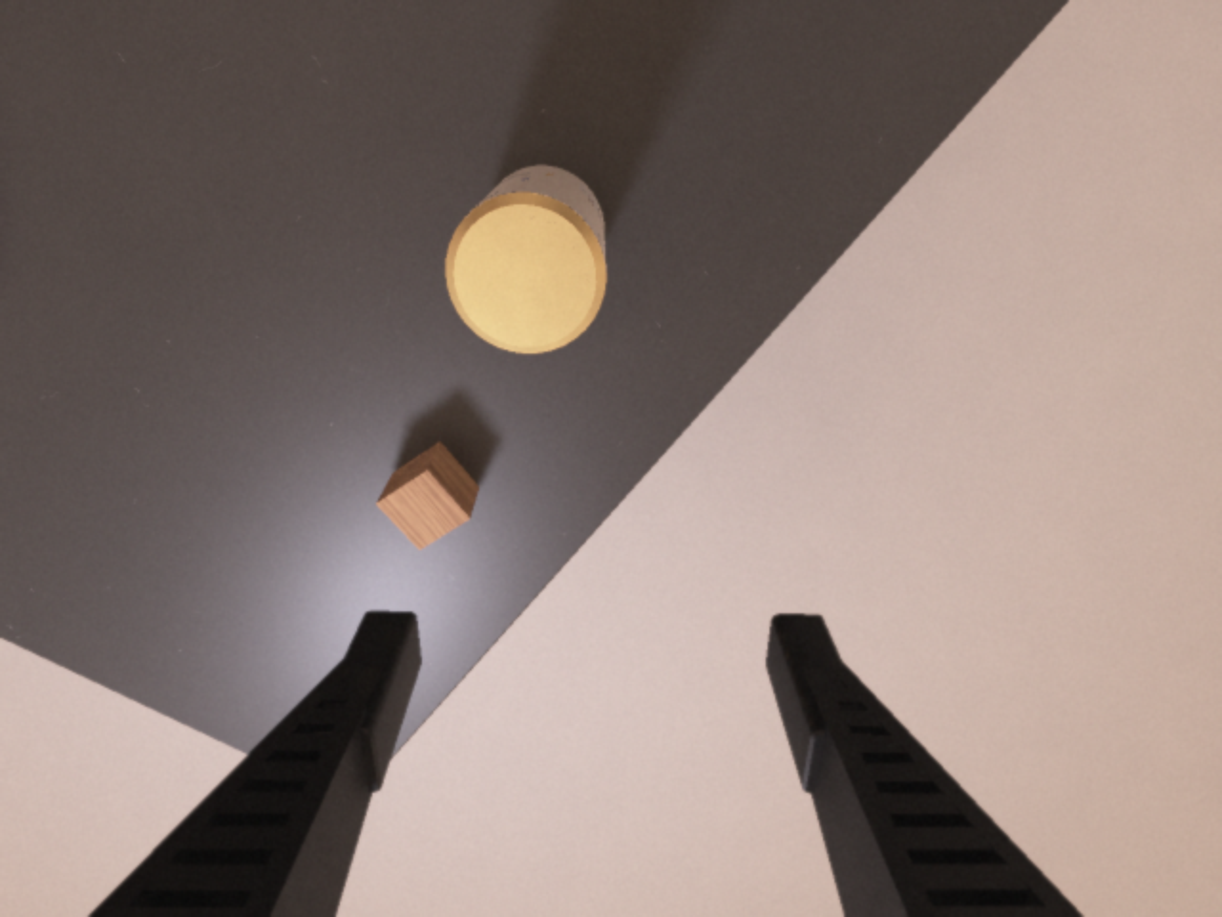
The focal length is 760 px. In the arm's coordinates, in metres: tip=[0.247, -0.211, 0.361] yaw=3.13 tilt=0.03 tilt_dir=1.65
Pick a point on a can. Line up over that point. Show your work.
Can: at (529, 262)
Where the gripper would land: (597, 279)
Gap right in the image ≈ -0.027 m
Gap up in the image ≈ 0.034 m
Image right, in the arm's axes = (cos(yaw), sin(yaw)) = (cos(3.13), sin(3.13)) = (-1.000, 0.012)
Image up, in the arm's axes = (-sin(yaw), cos(yaw)) = (-0.012, -1.000)
Move = gap right · image right + gap up · image up = -0.027 · (-1.000, 0.012) + 0.034 · (-0.012, -1.000) = (0.027, -0.034) m
Goal = tip + move = (0.247, -0.211) + (0.027, -0.034) = (0.274, -0.245) m
Length of the move = √(0.027² + (-0.034)²) = 0.043 m
Lined up to begin with (within 0.02 m)? 0.043 ≥ 0.02, so no
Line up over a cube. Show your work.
Cube: at (428, 495)
Where the gripper would land: (597, 279)
Gap right in the image ≈ -0.098 m
Gap up in the image ≈ -0.119 m
Image right, in the arm's axes = (cos(yaw), sin(yaw)) = (cos(3.13), sin(3.13)) = (-1.000, 0.012)
Image up, in the arm's axes = (-sin(yaw), cos(yaw)) = (-0.012, -1.000)
Move = gap right · image right + gap up · image up = -0.098 · (-1.000, 0.012) + (-0.119) · (-0.012, -1.000) = (0.099, 0.118) m
Goal = tip + move = (0.247, -0.211) + (0.099, 0.118) = (0.346, -0.093) m
Length of the move = √(0.099² + 0.118²) = 0.154 m
Lined up to begin with (within 0.02 m)? 0.154 ≥ 0.02, so no
